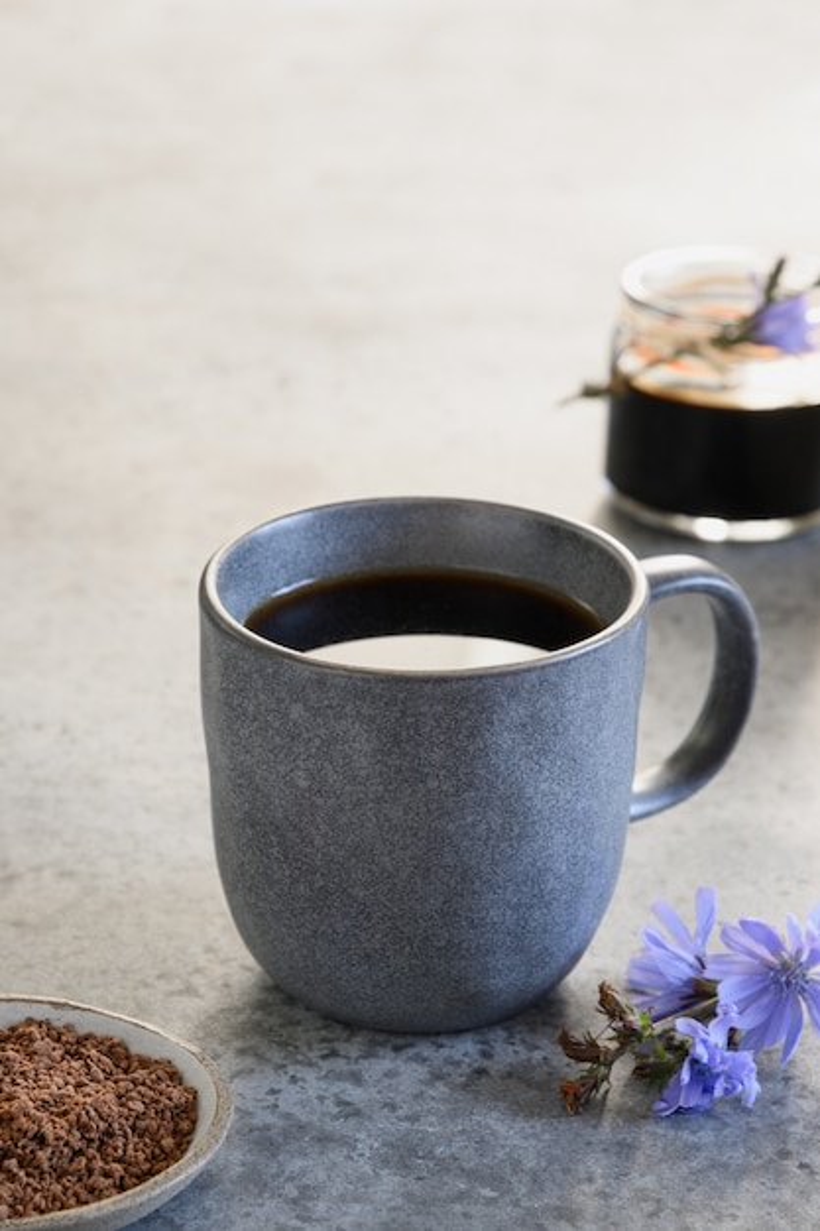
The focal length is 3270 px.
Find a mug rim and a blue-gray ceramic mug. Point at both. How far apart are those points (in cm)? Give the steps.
Mug rim: pixel (427, 673), depth ≈ 59.1 cm
Blue-gray ceramic mug: pixel (441, 758), depth ≈ 59.9 cm
Difference in the image plane ≈ 1.6 cm
Depth difference = 59.9 − 59.1 = 0.8 cm
Distance = √(difference in the image plane² + depth difference²) = √(1.6² + 0.8²) = 1.8 cm
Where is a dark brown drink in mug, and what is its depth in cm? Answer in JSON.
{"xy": [425, 612], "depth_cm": 66.7}
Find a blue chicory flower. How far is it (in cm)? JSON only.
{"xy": [673, 960], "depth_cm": 63.1}
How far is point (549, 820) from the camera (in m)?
0.612
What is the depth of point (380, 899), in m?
0.612
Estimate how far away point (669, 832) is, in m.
0.725
